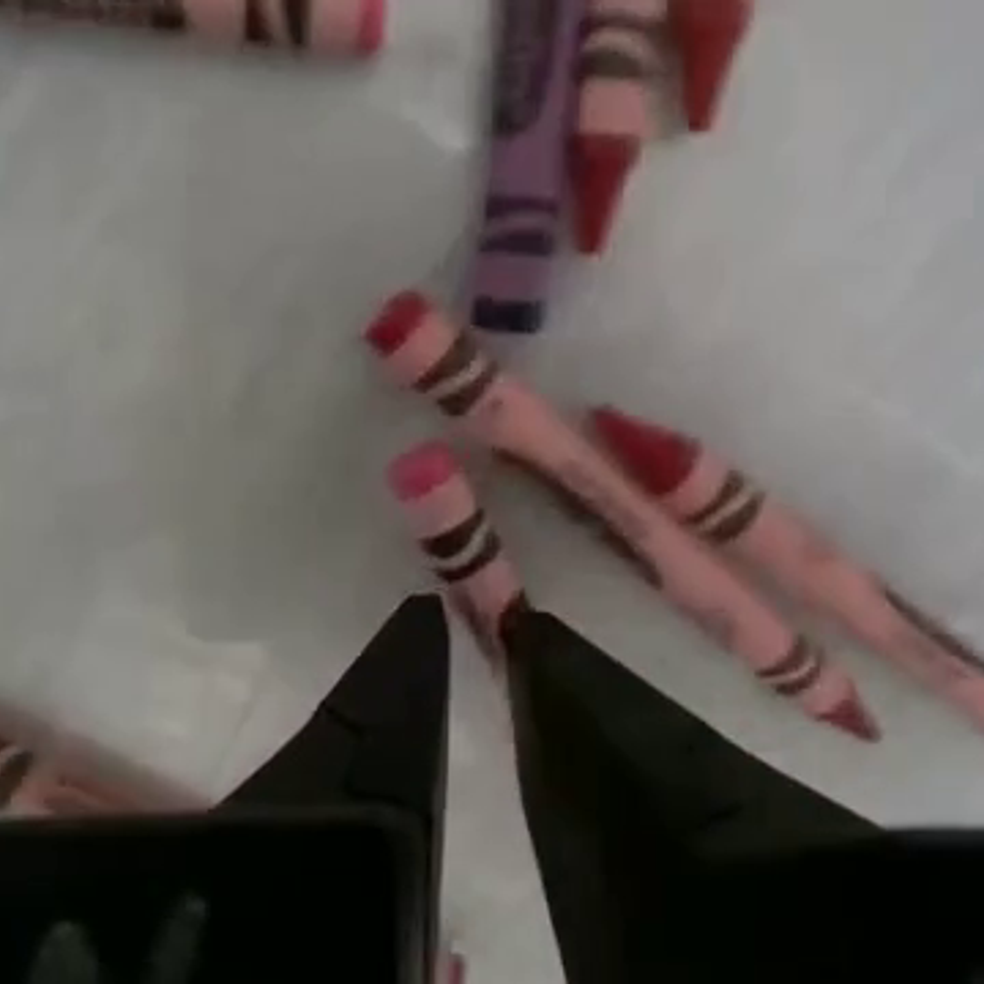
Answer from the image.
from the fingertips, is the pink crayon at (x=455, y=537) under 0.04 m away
yes
